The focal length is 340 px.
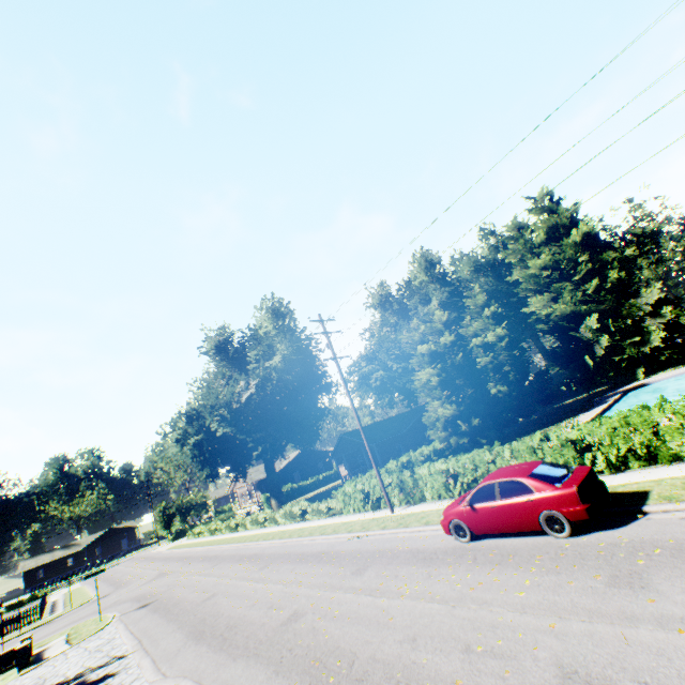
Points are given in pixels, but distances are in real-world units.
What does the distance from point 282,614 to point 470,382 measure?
26.3m

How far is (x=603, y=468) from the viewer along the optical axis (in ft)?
40.5

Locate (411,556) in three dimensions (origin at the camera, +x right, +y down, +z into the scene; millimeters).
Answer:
(2280, 7053, 11312)

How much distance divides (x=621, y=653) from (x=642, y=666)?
325mm

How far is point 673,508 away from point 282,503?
1505 inches

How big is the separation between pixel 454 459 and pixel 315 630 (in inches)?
384

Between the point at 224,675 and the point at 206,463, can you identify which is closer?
the point at 224,675

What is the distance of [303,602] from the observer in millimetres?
10898

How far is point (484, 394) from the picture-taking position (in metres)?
32.0

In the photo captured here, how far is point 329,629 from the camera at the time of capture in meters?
8.53

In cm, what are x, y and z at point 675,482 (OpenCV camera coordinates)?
(885, 371, 909)

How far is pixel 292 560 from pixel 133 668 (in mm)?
7143

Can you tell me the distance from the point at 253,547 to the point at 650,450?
77.8 ft

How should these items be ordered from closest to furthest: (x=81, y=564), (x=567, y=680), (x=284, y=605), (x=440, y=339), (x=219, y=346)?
(x=567, y=680), (x=284, y=605), (x=440, y=339), (x=219, y=346), (x=81, y=564)

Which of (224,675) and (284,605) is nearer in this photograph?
(224,675)

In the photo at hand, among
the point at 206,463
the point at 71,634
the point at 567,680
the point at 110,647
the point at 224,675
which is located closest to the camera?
the point at 567,680

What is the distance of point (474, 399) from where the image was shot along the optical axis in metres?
30.8

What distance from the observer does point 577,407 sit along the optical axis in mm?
32719

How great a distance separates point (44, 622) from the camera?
84.1 feet

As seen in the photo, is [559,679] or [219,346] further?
[219,346]

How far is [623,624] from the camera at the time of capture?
5.26 metres

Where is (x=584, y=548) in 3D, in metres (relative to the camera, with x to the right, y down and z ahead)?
(5.52, 4.69, 7.79)

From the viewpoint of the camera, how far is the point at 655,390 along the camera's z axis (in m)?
31.6
